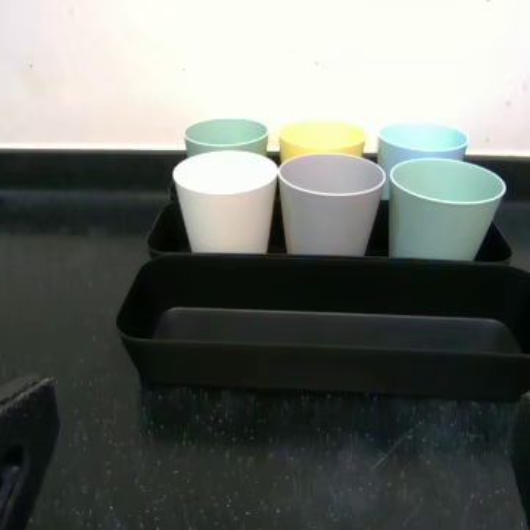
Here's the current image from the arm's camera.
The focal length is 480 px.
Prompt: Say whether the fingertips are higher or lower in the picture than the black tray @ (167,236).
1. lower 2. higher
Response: 1.

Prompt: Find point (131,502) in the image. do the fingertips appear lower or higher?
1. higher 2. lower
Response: 1.

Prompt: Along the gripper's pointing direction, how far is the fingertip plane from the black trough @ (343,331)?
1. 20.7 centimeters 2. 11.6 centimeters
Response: 1.

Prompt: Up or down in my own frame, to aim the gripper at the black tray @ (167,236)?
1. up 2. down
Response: 2.

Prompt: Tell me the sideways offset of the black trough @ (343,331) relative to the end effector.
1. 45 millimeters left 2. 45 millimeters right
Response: 2.

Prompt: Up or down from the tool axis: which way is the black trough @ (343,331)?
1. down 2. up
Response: 1.

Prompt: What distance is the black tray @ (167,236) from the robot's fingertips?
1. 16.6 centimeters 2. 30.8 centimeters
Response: 2.

